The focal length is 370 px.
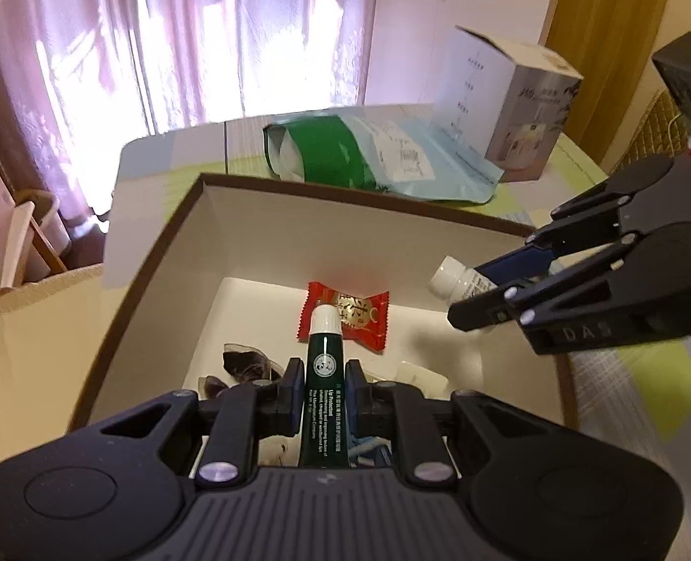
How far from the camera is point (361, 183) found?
0.357 m

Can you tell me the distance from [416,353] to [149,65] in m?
1.303

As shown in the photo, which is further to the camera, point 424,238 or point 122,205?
point 122,205

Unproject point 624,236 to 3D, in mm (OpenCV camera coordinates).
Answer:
(122, -19, 124)

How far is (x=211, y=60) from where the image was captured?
3.691 feet

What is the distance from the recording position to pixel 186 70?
1.105m

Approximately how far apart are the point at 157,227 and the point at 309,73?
1.195 meters

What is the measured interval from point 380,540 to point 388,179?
0.371 metres

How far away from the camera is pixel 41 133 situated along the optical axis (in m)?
0.941

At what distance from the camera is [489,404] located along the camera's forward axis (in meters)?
0.087

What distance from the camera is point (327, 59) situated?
123.7cm

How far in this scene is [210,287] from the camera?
29.0cm

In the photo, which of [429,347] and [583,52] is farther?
[583,52]

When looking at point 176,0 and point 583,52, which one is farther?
point 176,0

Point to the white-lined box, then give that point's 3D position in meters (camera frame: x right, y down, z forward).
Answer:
(334, 240), at (-0.008, -0.030, 0.276)

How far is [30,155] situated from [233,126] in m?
1.214

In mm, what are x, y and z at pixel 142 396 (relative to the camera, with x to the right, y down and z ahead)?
(-123, 71, 191)

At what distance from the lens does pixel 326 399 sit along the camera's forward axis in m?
0.129
